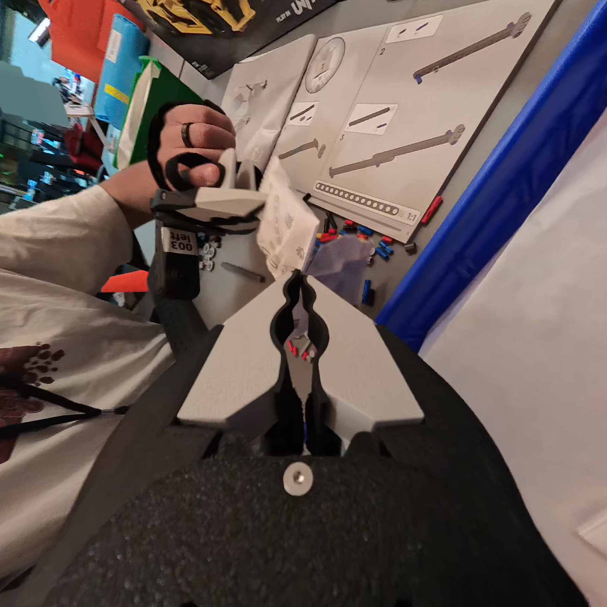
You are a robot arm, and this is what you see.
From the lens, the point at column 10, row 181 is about 431 cm away.
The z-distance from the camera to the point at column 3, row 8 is 349 cm.
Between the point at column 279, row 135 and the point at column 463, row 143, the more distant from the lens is the point at column 279, row 135.
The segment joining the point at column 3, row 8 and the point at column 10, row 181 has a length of 230 cm.
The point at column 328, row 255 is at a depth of 16 cm.
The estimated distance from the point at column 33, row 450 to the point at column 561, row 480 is 49 cm.
